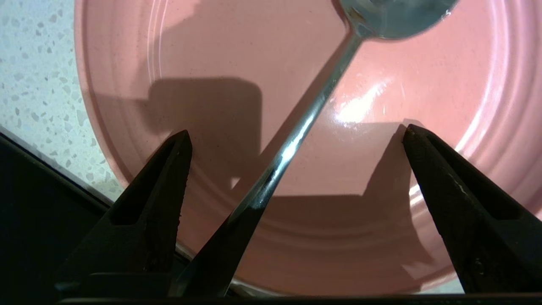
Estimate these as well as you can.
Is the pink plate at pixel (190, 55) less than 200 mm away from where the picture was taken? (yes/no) yes
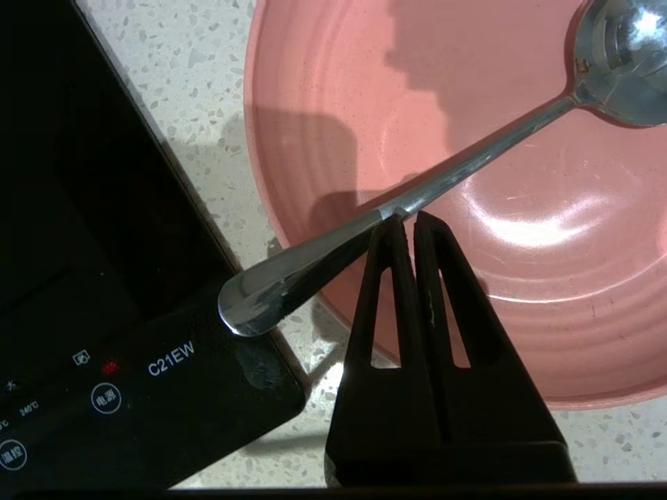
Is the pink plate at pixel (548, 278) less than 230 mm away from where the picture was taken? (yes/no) yes
